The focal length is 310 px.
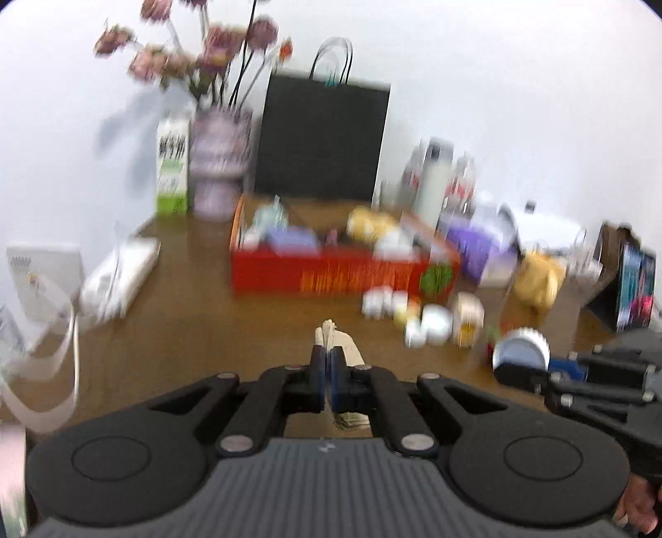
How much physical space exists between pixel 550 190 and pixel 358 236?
2.419ft

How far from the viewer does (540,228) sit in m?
0.742

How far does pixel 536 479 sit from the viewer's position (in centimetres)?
3.9

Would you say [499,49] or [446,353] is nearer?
[446,353]

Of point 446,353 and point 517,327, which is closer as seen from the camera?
point 446,353

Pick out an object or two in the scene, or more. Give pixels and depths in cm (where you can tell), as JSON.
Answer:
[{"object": "desk", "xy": [198, 331], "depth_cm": 31.2}, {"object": "brown paper packet", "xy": [345, 347]}, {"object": "red box", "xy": [331, 275], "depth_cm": 38.8}, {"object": "white lid", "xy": [522, 352]}]

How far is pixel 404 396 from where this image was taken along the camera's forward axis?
80mm

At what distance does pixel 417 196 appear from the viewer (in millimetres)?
661

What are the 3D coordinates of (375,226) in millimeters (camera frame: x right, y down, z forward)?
(84, -92, 550)

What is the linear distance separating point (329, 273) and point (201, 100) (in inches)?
18.23

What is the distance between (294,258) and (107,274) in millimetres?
247

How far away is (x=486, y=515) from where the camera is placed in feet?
0.117

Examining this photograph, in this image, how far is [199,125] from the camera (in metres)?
0.529

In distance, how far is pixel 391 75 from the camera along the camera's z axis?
608 mm

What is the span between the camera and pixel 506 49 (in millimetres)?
567

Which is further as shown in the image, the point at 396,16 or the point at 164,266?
the point at 396,16

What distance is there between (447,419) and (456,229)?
1.913 ft

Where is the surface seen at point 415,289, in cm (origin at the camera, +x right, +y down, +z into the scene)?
(12.2, 1.7, 43.0)
